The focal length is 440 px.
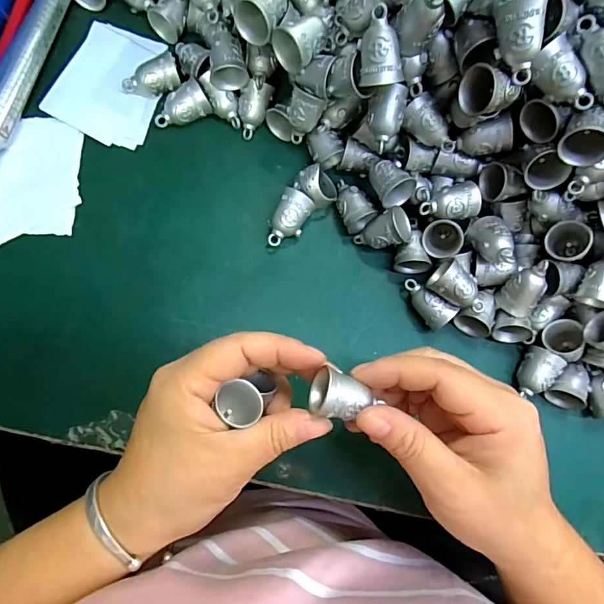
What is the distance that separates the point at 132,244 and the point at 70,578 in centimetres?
19.0

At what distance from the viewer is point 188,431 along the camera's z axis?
0.639ft

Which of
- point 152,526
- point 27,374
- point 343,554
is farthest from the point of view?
point 27,374

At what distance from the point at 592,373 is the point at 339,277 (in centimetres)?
18.6

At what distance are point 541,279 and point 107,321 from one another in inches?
10.91

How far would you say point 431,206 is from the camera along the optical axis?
0.937 ft

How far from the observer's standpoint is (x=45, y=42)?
0.291 metres

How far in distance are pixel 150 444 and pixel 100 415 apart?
9.6cm

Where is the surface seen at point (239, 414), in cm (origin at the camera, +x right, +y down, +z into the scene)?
(-3.2, 5.7, 22.2)

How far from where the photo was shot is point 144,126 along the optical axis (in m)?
0.303

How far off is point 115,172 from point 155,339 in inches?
4.62

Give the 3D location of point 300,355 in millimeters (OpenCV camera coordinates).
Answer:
(-1, 26, 212)

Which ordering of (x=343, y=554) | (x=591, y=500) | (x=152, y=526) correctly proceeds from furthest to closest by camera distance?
(x=591, y=500)
(x=343, y=554)
(x=152, y=526)

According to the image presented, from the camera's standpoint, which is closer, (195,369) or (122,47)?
(195,369)

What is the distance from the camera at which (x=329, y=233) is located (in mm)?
309

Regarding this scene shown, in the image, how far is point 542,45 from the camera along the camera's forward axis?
22.6cm

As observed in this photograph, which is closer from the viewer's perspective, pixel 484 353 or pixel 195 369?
pixel 195 369

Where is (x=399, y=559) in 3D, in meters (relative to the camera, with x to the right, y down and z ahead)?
(0.056, 0.148, 0.252)

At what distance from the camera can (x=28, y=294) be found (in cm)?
27.8

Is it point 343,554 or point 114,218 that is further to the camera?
point 114,218

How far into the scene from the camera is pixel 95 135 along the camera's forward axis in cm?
29.7

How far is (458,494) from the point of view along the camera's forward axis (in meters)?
0.196

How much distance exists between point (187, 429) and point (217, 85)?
219mm
